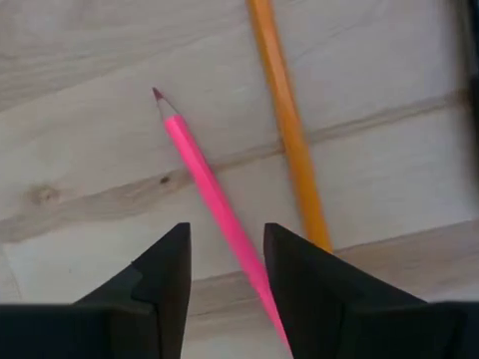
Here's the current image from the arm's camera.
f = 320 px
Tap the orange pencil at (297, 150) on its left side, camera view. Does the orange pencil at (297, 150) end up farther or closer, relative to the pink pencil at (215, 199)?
farther
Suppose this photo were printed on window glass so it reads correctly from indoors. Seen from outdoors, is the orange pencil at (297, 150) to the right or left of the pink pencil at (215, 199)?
left
